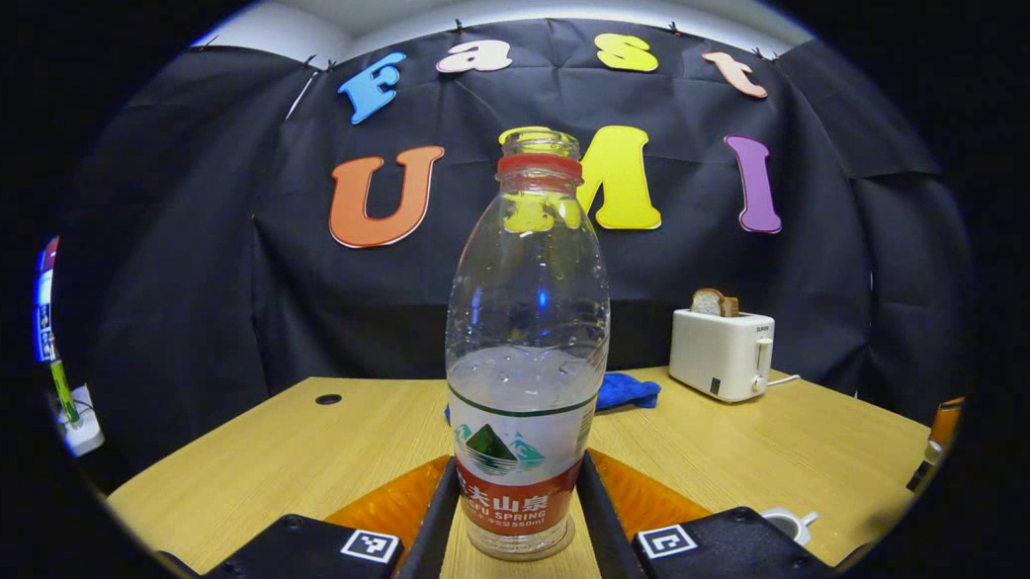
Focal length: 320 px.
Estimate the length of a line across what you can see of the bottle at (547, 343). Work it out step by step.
True span ≈ 5.1 cm
Endpoints: (446, 343), (608, 343)
Span in the image = 608 − 446 = 162 px
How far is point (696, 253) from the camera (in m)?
0.600
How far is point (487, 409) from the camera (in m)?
0.092
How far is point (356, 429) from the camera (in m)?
0.377
